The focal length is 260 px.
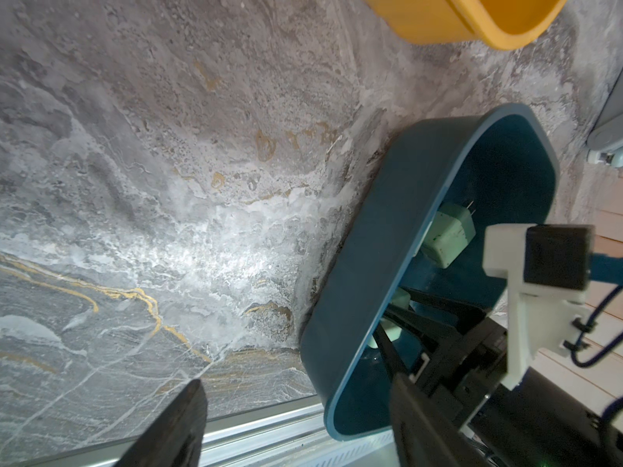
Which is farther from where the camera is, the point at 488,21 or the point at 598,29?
the point at 598,29

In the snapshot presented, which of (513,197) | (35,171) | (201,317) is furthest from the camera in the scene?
(513,197)

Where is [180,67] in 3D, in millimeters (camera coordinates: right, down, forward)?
(-61, -72, 119)

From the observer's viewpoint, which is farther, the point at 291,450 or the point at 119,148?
the point at 291,450

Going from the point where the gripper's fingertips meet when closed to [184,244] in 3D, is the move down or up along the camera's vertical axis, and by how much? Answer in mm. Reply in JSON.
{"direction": "up", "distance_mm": 45}

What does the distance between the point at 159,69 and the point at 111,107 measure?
0.026 metres

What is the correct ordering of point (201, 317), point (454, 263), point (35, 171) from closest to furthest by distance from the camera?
point (35, 171), point (201, 317), point (454, 263)

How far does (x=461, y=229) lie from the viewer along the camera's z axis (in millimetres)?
239

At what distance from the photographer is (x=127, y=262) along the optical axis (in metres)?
0.136

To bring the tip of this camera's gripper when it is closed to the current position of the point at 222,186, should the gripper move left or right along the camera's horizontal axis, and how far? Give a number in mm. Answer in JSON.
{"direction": "left", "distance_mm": 47}

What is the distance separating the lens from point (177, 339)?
0.167 metres

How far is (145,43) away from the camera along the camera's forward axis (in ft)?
0.361

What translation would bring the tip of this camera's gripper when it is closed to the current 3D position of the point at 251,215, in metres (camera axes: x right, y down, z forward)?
(-0.034, -0.062, 0.069)

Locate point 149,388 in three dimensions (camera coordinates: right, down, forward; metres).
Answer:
(-0.109, 0.097, 0.169)

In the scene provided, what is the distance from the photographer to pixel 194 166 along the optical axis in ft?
0.448

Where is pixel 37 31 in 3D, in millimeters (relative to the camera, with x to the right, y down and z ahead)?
(-102, -71, 93)

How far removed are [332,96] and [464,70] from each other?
0.406 feet

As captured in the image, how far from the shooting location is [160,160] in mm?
128

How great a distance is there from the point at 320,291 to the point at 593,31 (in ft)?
1.230

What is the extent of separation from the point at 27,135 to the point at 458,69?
0.264 metres

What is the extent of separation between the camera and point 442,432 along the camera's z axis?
0.220 feet

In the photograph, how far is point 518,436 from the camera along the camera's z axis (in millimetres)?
161

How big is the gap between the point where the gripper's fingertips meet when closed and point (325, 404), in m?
0.107

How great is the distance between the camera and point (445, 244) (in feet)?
0.775

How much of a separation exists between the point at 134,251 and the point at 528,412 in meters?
0.250

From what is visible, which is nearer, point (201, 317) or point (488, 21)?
point (488, 21)

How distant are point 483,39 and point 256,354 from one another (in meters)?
0.228
